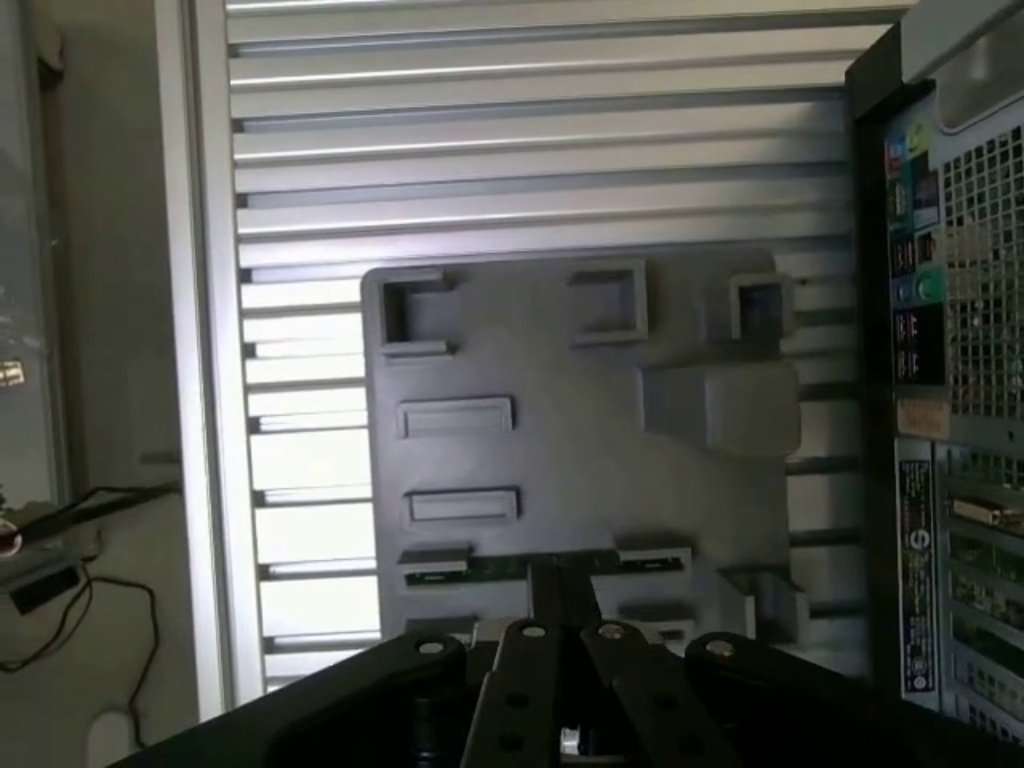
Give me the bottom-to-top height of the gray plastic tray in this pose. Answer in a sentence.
The gray plastic tray rises 14.4 cm from the table.

